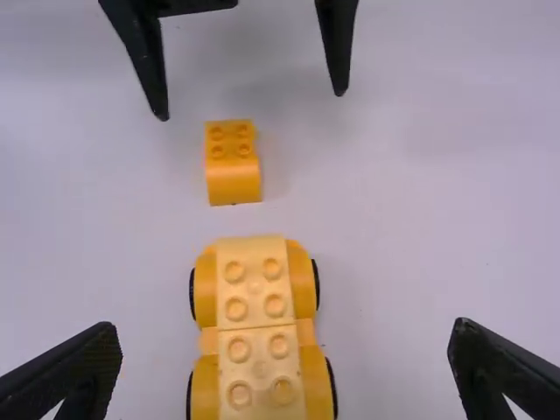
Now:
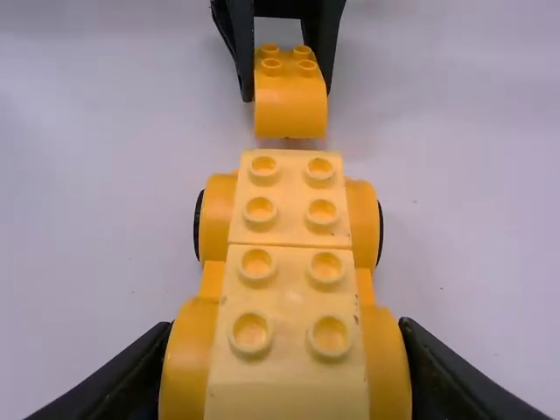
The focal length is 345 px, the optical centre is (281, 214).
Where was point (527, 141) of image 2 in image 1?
[452, 172]
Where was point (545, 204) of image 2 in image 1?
[454, 234]
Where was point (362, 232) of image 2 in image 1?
[303, 292]
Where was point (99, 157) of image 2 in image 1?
[108, 210]
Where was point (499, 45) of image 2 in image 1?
[448, 60]
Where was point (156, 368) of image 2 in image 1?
on the gripper
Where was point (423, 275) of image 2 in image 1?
[355, 301]
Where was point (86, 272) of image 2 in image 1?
[116, 314]
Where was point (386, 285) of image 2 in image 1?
[328, 311]
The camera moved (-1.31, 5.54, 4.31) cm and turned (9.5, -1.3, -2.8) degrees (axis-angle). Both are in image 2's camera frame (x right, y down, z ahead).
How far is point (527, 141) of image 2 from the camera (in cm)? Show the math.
Match in image 1: (452, 172)
Lens distortion: small
Without the rotation = (452, 172) rotated by (-9.5, 1.3, 2.8) degrees = (462, 238)
Shift in y = 238 − 141 = 97 px
Pixels from centre = 238 − 214 = 24 px
Depth = (focal length × move down − pixels from centre × move ahead) ÷ shift = (345 × 5.54 − 24 × 4.31) ÷ 97 = (1911.3 − 103.44) ÷ 97 = 1807.86 ÷ 97 = 18.6 cm
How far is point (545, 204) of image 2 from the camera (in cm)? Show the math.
Match in image 1: (454, 234)
Lens distortion: small
Without the rotation = (454, 234) rotated by (-9.5, 1.3, 2.8) degrees = (466, 302)
Shift in y = 302 − 204 = 98 px
Pixels from centre = 302 − 214 = 88 px
Depth = (focal length × move down − pixels from centre × move ahead) ÷ shift = (345 × 5.54 − 88 × 4.31) ÷ 98 = (1911.3 − 379.28) ÷ 98 = 1532.02 ÷ 98 = 15.6 cm
